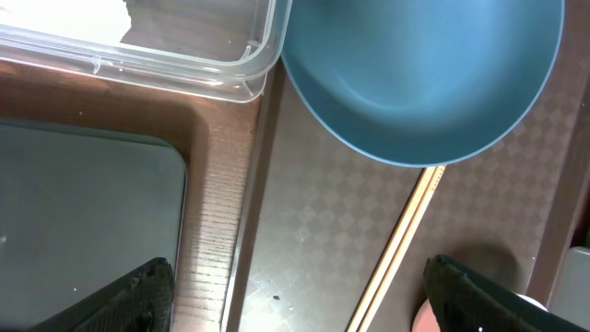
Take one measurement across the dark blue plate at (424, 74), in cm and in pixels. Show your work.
True size ≈ 18.4 cm
Opposite edges: (292, 83), (545, 83)
Apparent size = 545 - 292 = 253 px
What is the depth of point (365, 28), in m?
0.24
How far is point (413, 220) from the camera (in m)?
0.26
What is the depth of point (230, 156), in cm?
23.6
